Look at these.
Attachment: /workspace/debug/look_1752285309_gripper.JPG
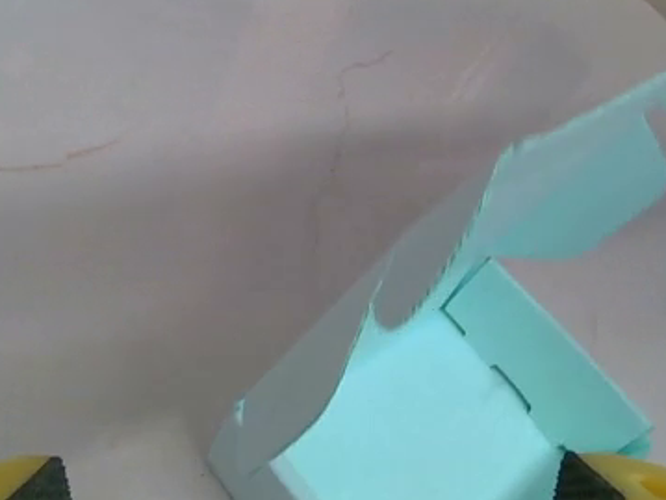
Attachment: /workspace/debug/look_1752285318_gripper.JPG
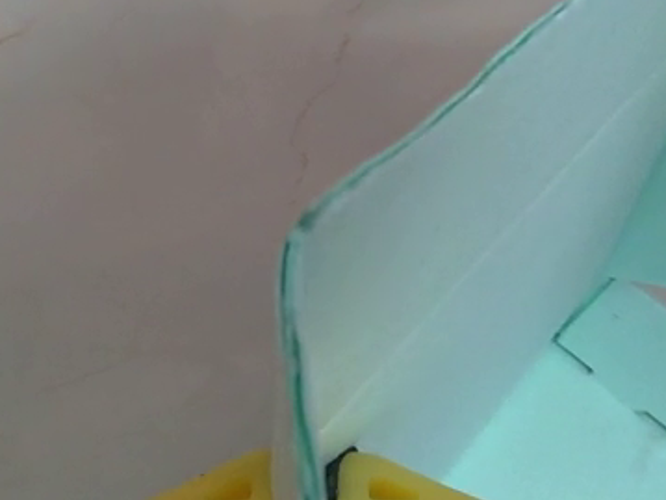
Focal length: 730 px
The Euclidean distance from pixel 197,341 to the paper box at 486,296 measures 0.110m.
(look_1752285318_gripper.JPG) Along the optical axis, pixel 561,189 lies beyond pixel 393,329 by 0.028m.
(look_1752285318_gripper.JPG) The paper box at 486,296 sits 0.131m from the camera.
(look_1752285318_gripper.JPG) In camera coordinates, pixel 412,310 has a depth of 0.104m.
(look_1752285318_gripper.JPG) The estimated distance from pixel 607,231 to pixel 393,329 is 0.107m.
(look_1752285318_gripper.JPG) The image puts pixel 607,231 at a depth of 0.189m.
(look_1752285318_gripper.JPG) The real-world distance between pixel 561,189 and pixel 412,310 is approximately 0.044m.
